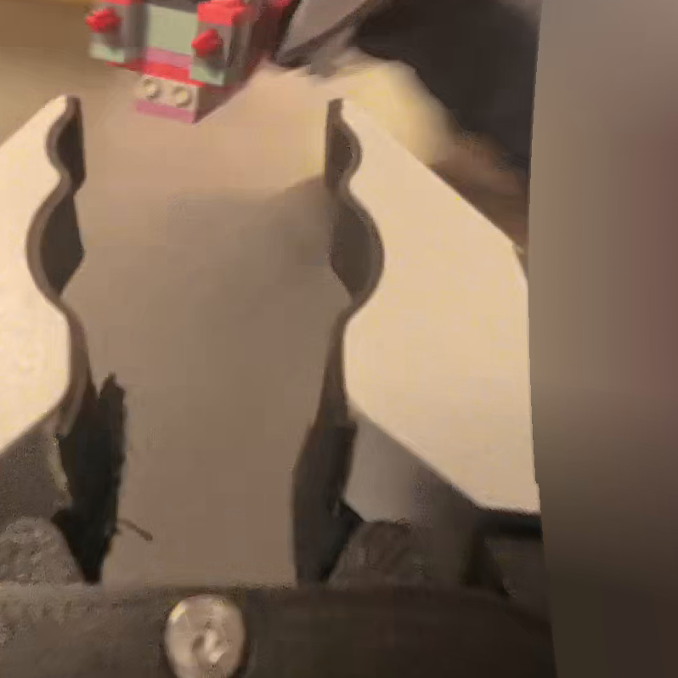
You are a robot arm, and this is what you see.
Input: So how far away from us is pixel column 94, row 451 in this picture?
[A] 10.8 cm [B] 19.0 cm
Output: B
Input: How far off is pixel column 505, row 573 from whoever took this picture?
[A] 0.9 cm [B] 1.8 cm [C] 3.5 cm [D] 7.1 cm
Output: D
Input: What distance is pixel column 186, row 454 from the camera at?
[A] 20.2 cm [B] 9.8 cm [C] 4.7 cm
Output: A
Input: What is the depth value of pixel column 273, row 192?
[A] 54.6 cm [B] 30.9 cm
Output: B
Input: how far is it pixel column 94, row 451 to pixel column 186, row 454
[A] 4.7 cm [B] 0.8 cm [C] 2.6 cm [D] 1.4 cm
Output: C
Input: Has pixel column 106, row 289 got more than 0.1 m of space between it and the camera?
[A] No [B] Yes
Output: B
